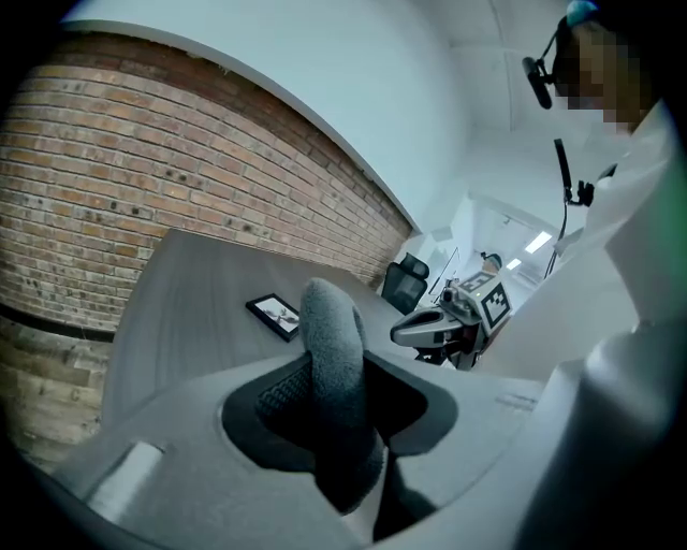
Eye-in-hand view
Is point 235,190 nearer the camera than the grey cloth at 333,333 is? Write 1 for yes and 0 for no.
0
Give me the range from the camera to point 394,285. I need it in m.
1.443 meters
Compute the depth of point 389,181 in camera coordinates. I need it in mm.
939 millimeters
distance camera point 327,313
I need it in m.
0.100 meters
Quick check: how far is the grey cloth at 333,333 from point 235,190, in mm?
790 millimeters
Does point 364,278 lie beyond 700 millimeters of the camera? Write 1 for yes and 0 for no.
1
